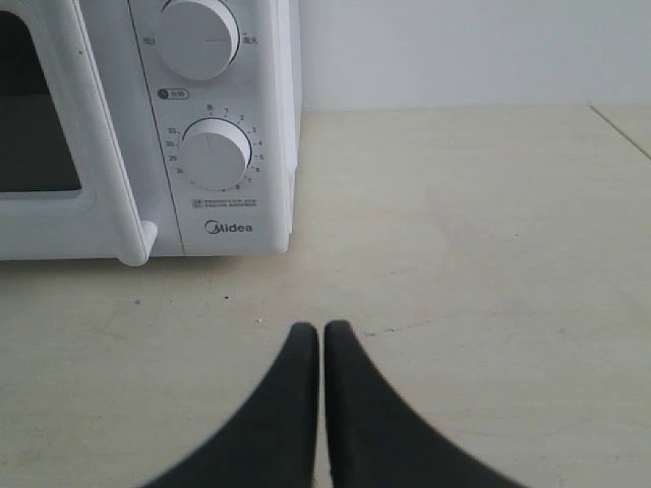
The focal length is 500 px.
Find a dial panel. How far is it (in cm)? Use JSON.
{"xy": [239, 211], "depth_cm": 36.5}
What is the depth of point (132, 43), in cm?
29.5
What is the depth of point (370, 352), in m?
0.34
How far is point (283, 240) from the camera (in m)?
0.39
